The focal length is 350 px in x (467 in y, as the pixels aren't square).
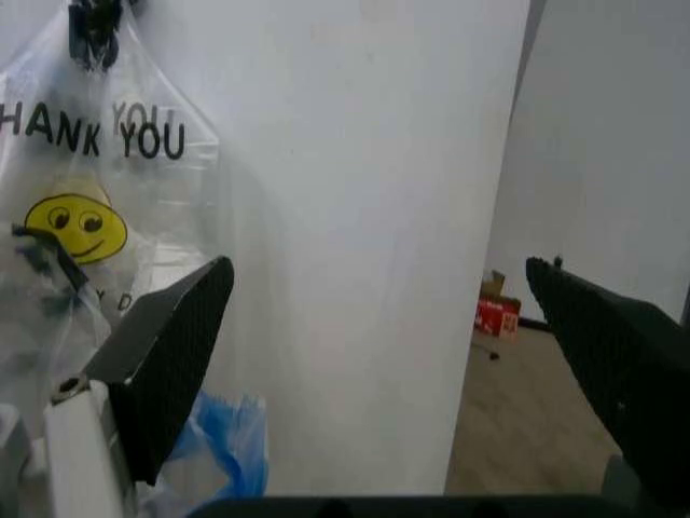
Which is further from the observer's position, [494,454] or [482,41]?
[494,454]

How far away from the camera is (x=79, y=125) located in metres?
0.396

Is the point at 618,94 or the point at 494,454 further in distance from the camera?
the point at 618,94

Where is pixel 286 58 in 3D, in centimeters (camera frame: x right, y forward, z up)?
(-6.7, 42.9, 18.8)

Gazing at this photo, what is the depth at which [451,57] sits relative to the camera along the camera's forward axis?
42.7cm

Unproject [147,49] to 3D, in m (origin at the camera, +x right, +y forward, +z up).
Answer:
(-0.234, 0.420, 0.194)

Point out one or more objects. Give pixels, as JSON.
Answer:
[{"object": "bag", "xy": [233, 454]}]

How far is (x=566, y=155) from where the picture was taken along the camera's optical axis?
2.106m

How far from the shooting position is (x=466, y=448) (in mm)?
1081

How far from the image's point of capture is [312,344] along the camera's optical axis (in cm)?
45.8

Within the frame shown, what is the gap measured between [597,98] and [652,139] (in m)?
0.388

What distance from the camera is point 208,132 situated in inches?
16.68

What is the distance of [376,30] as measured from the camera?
1.395 feet

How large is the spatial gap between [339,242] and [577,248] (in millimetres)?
2234

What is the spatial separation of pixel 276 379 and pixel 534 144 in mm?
2171

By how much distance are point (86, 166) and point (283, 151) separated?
0.224 metres

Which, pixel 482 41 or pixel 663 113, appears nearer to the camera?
pixel 482 41

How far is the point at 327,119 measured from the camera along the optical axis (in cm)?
43.5
